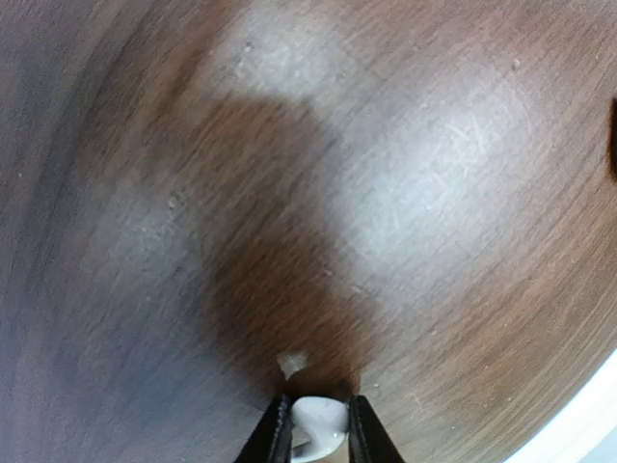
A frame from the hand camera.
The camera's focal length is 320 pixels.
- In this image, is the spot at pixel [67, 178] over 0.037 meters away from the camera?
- yes
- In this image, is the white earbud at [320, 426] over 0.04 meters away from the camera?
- yes
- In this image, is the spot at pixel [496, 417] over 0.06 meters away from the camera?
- yes
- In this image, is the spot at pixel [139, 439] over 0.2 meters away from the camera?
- no
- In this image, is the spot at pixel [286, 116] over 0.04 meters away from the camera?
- yes
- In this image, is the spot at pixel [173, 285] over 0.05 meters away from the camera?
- yes
